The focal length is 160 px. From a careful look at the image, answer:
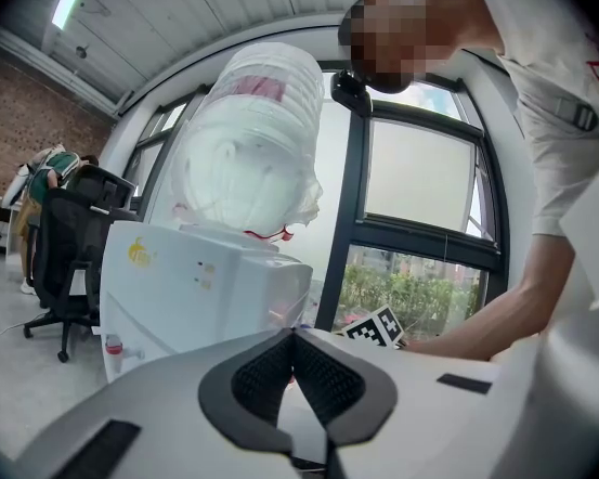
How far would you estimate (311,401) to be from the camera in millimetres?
75

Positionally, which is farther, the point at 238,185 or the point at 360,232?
the point at 360,232

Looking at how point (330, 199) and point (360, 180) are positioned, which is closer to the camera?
point (360, 180)

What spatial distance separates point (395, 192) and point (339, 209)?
390 millimetres

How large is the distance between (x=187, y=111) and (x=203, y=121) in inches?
79.74

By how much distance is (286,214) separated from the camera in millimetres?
252

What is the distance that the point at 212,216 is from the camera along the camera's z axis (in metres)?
0.223

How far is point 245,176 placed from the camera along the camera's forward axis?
21.0cm

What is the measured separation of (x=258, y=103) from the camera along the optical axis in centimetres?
20.2

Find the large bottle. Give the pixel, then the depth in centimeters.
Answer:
(256, 146), 20.4 centimeters

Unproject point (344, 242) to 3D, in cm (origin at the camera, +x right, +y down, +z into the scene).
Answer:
(20.2, 1.1, 71.4)

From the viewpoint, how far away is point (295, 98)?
0.234 metres

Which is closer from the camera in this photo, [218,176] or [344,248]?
[218,176]

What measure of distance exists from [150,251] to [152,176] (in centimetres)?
178.4

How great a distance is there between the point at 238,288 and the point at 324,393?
8.3cm

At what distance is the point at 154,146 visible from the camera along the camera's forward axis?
1494 millimetres

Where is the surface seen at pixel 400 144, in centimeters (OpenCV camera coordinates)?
(63.6, -60.5, 87.8)

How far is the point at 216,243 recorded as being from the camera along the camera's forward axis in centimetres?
11.4
